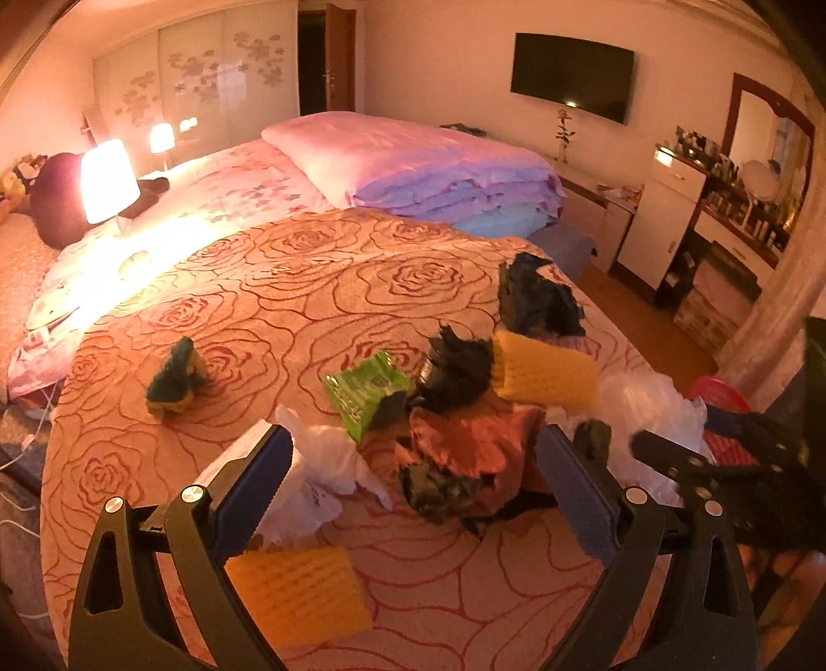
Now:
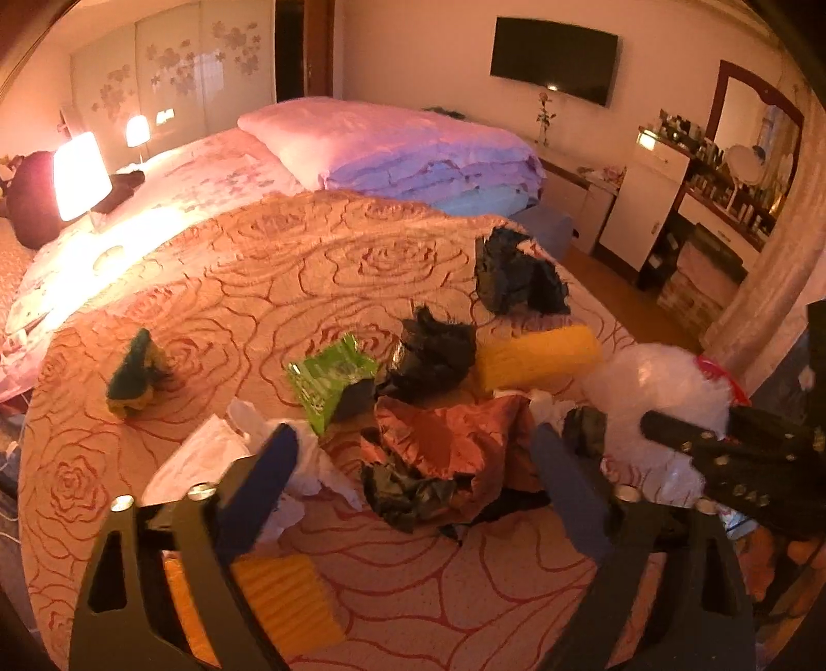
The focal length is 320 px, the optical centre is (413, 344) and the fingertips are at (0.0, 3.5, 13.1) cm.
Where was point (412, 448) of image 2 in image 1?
[444, 452]
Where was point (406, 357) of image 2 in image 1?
[433, 373]
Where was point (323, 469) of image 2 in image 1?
[360, 472]
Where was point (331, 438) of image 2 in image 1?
[366, 444]
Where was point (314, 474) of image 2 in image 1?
[351, 476]
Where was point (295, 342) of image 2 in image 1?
[331, 356]
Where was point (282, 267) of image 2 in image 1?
[316, 284]
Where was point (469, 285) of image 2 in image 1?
[492, 306]
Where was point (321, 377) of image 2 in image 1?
[358, 389]
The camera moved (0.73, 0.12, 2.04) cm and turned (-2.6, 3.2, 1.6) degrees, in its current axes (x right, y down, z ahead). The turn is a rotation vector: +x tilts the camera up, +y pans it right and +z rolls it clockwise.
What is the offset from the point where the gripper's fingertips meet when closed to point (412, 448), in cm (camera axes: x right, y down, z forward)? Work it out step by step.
In image 1: (444, 452)
Lens distortion: too large to triangulate
Estimated depth: about 11.6 cm
Right of the camera = (x - centre x) * depth / focal length = (412 - 413) * 11.6 / 320 = 0.0 cm
Down from the camera = (y - centre y) * depth / focal length = (448 - 344) * 11.6 / 320 = 3.8 cm
From the fingertips = (right, down, depth) - fingertips = (0.0, 3.8, 11.6) - (0.0, 3.5, 13.1) = (0.0, 0.3, -1.5) cm
Is that point where the fingertips would close? yes
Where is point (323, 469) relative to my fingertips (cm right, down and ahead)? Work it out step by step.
In image 1: (360, 472)
Lens distortion: too large to triangulate
Estimated depth: about 14.1 cm
Right of the camera: about -4.3 cm
Down from the camera: about 6.0 cm
From the fingertips = (right, down, depth) - fingertips = (-4.3, 6.0, 14.1) - (0.0, 3.5, 13.1) = (-4.3, 2.5, 1.0) cm
Is that point where the fingertips would close? no
